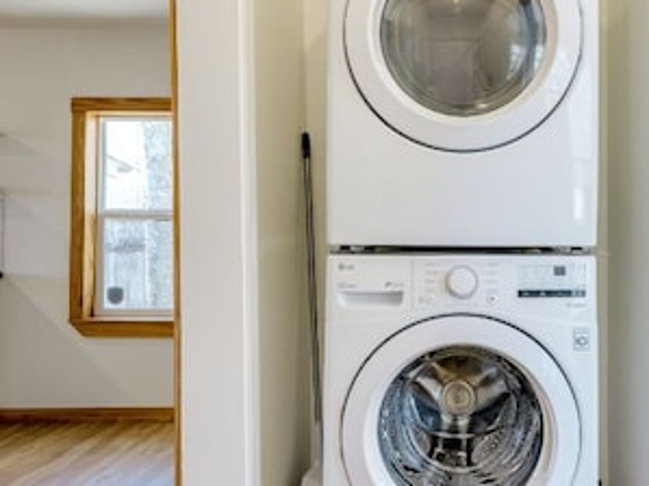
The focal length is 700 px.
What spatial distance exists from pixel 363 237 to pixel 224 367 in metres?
0.46

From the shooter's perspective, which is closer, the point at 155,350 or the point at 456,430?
the point at 456,430

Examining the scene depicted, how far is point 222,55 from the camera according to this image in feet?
5.69

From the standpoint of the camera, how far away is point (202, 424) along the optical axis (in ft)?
5.89

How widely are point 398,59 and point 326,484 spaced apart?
1056mm

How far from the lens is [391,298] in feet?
5.55

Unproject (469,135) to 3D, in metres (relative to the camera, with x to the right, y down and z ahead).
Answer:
(0.35, -0.26, 1.62)

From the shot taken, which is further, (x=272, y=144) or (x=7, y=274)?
(x=7, y=274)

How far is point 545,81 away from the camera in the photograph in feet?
5.16

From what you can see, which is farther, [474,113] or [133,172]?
[133,172]

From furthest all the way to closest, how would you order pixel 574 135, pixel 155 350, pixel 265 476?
1. pixel 155 350
2. pixel 265 476
3. pixel 574 135

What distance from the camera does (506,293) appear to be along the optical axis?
5.30ft

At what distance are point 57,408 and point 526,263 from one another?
12.0 feet

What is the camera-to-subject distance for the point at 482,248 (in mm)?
1668

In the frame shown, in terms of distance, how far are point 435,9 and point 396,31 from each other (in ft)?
0.38

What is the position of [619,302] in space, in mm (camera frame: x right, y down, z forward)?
(965, 198, 2155)

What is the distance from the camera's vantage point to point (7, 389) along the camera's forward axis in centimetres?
457

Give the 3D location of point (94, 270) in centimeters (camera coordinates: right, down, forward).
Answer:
(-136, 15, 460)

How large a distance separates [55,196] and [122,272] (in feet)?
1.96

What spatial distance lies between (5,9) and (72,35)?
408mm

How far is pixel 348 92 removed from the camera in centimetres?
169

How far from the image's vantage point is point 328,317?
1.71 meters

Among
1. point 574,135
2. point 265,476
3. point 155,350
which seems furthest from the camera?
point 155,350
